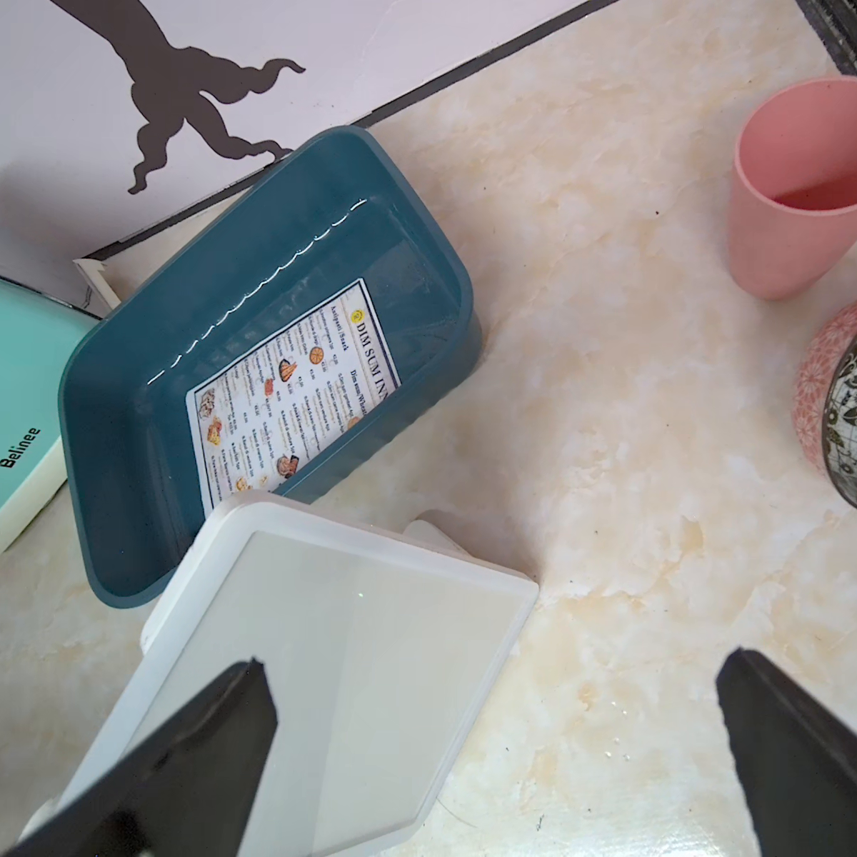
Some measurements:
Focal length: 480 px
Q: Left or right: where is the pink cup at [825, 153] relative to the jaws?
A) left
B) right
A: B
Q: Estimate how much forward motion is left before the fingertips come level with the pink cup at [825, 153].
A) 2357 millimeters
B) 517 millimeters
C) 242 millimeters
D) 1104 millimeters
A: C
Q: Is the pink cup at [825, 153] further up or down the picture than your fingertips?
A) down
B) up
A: B
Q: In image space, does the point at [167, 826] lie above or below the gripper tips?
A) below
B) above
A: A
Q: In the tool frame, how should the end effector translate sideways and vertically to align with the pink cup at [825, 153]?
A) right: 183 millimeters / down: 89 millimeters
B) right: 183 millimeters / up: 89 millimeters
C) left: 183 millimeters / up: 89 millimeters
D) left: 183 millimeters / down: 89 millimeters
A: B
